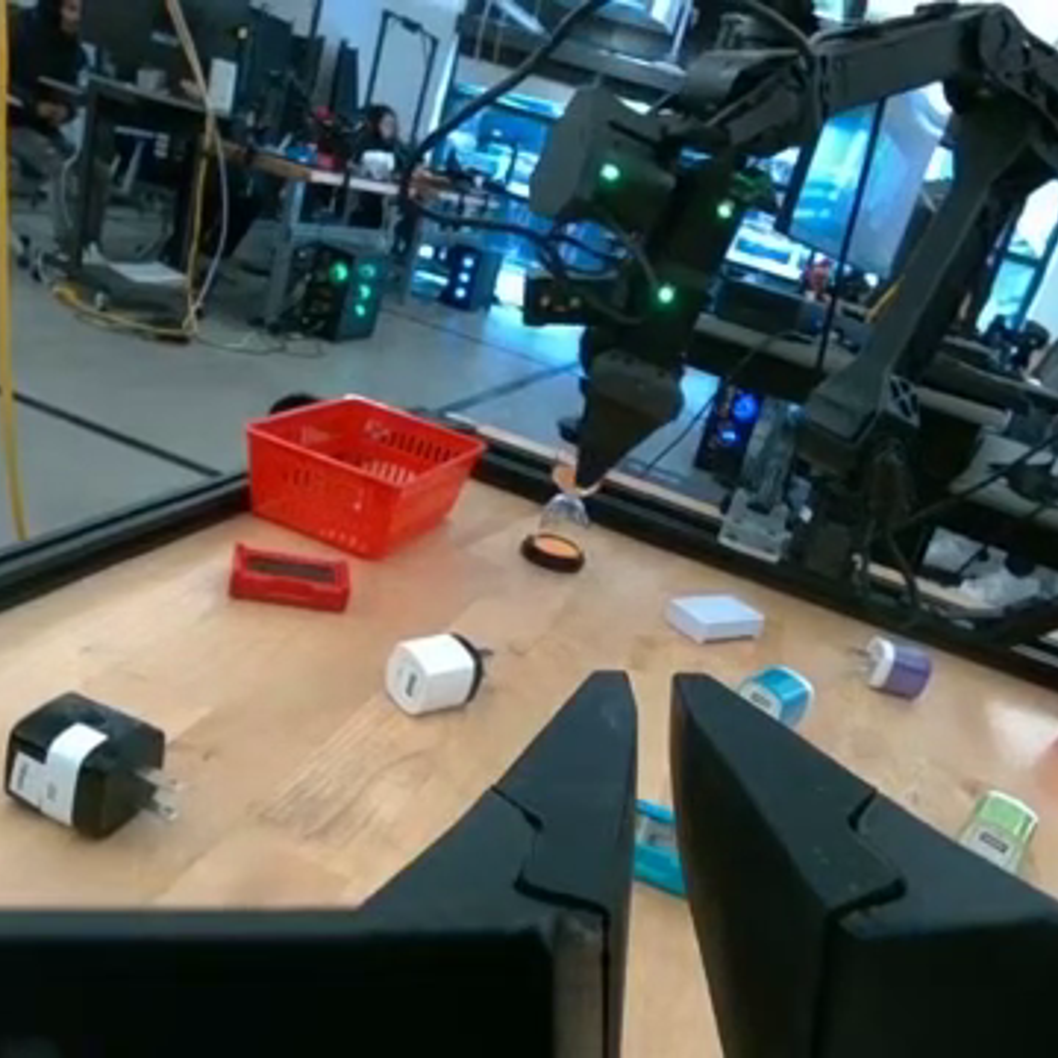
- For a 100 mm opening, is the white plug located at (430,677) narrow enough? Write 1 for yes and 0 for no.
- 1
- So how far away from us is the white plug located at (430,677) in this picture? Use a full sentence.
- Seen from the camera, the white plug located at (430,677) lies at a depth of 431 mm.
